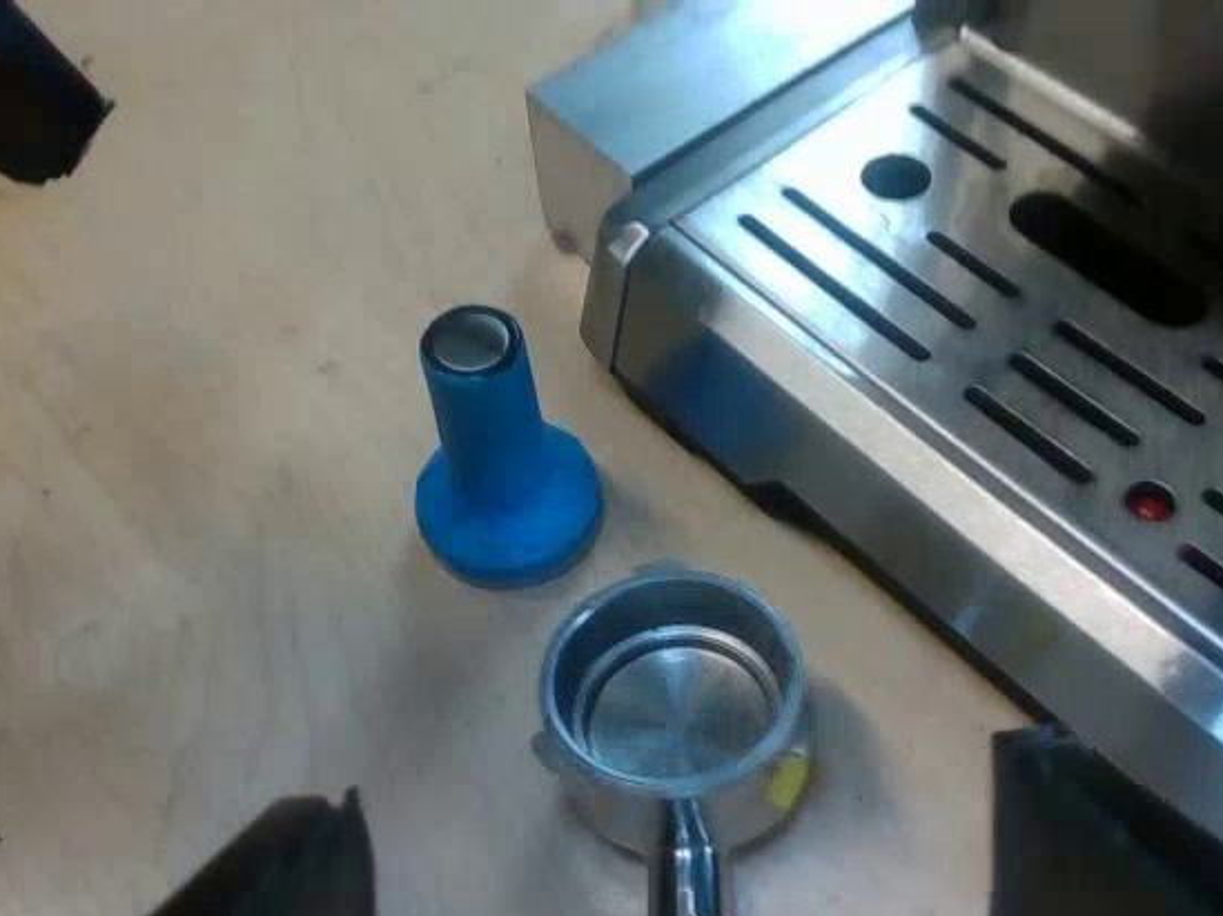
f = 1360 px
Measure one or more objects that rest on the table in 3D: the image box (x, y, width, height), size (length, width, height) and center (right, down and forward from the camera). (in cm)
1. blue coffee tamper: [414, 305, 187, 281]; [4.8, 3.6, 7.0]; [-2.9, 0.2, 34.5] cm

